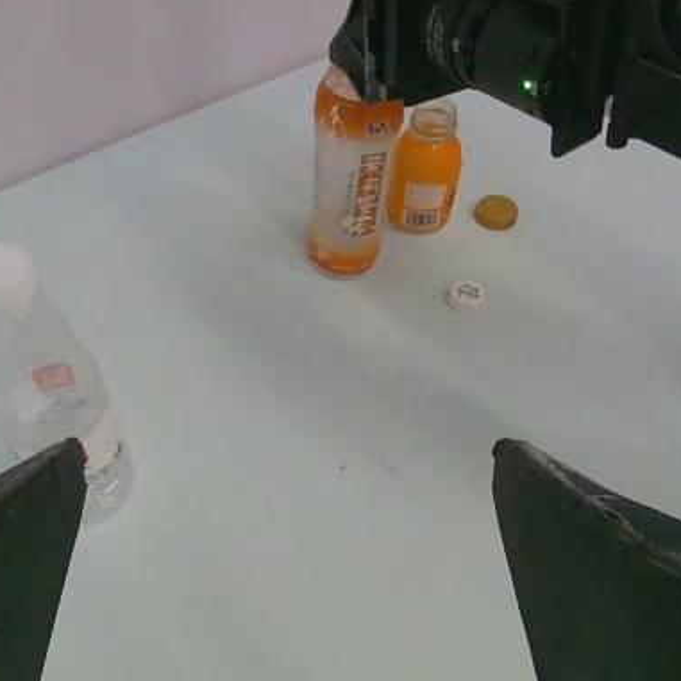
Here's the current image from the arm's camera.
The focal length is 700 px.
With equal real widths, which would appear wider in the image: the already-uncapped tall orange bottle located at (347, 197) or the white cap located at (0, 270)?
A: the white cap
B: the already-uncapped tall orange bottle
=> A
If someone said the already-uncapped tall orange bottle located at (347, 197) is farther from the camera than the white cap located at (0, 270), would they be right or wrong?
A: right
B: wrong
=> A
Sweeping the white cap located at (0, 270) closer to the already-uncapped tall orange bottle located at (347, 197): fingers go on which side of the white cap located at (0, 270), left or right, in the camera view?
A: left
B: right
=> A
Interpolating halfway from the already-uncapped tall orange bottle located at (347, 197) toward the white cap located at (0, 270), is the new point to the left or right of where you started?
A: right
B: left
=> B
